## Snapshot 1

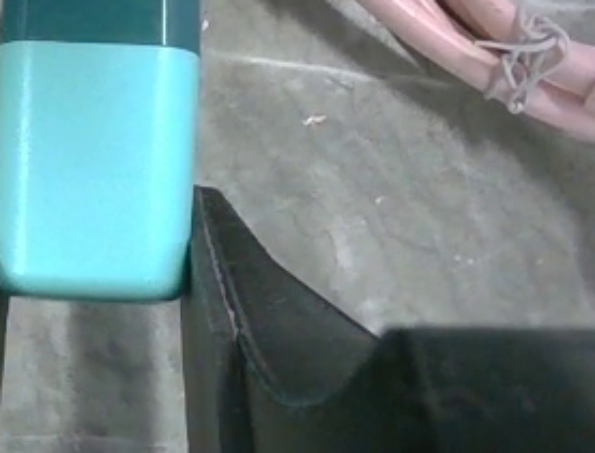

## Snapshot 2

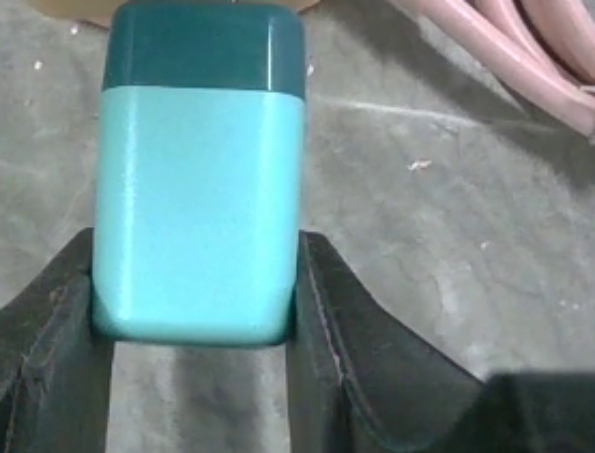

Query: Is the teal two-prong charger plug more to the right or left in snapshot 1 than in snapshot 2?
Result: left
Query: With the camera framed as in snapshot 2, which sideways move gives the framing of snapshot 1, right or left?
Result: right
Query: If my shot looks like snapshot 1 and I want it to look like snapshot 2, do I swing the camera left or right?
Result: left
